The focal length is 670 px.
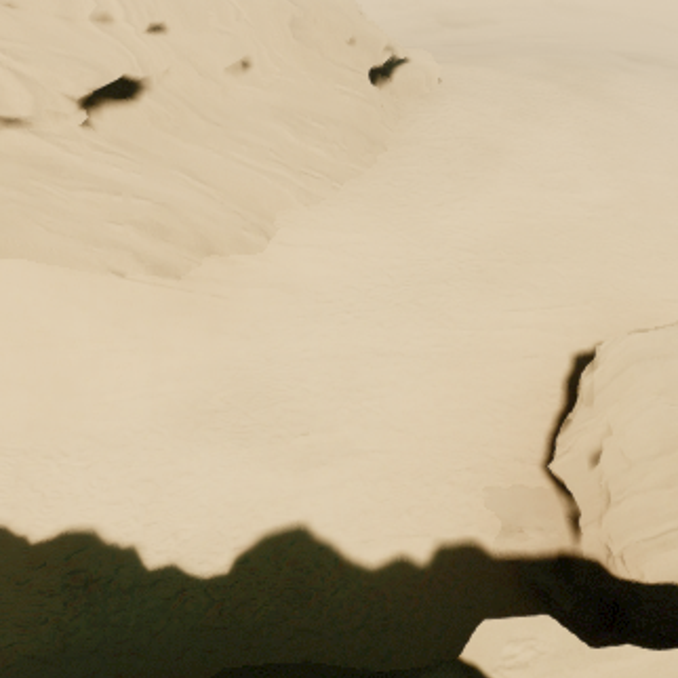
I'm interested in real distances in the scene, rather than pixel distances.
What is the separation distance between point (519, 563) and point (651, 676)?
10.4 meters

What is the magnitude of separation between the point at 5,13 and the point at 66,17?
1939mm

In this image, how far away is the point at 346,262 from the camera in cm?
2855

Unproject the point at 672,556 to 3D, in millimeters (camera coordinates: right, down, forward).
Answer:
(9671, 6309, 18077)

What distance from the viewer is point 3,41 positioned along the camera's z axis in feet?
81.5

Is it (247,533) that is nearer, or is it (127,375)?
(247,533)

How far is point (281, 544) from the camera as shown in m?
21.3

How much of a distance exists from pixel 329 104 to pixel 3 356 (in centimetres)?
1837

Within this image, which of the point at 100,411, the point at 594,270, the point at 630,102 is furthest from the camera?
the point at 630,102

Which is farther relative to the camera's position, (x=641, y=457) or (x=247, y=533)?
(x=247, y=533)

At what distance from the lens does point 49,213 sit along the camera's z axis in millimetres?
25492

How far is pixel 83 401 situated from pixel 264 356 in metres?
6.41

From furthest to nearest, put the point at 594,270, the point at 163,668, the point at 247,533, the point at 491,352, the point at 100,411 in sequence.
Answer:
1. the point at 594,270
2. the point at 491,352
3. the point at 100,411
4. the point at 247,533
5. the point at 163,668

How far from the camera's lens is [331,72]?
33.8 metres

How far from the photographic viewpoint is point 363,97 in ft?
111

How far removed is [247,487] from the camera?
73.7ft

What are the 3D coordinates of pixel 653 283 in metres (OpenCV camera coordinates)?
(14.09, -2.41, 29.09)

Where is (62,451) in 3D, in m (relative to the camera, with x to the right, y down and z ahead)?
(-9.15, 3.90, 23.38)

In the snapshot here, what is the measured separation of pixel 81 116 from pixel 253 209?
6.95 m

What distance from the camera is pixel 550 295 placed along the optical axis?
1101 inches

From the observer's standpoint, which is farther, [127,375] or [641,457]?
[127,375]

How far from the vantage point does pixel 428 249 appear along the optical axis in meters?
29.3

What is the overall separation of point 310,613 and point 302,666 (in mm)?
8076
